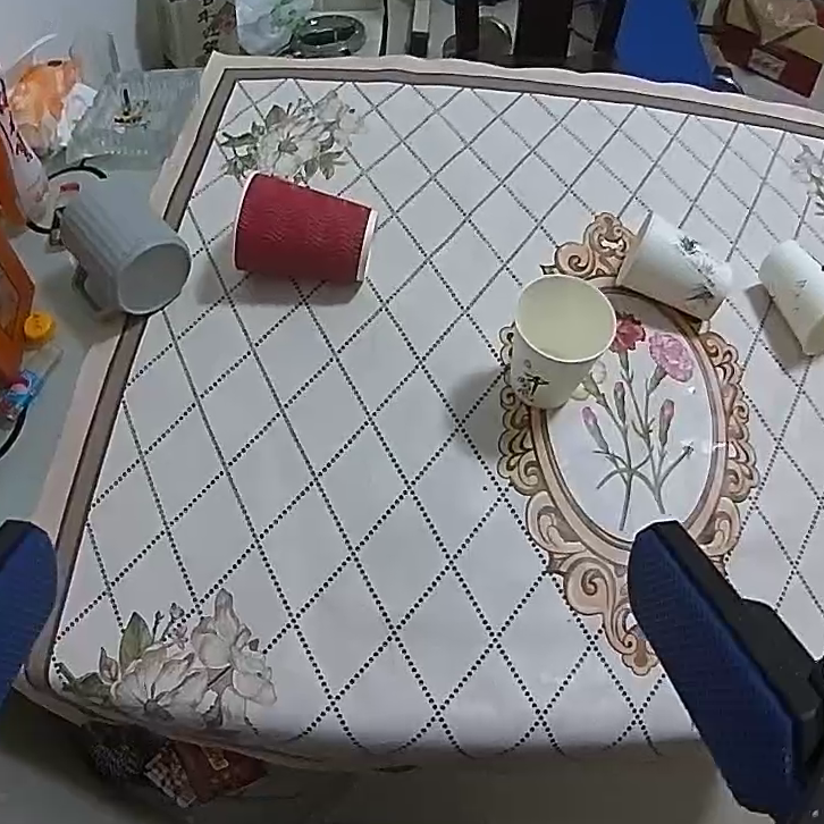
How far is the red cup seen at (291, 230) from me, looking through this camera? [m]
0.557 m
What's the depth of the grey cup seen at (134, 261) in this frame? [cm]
54.4 cm
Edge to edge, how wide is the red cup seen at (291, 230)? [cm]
7.6 cm
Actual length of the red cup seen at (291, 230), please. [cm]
10.8 cm
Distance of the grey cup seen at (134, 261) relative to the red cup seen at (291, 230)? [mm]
129 mm
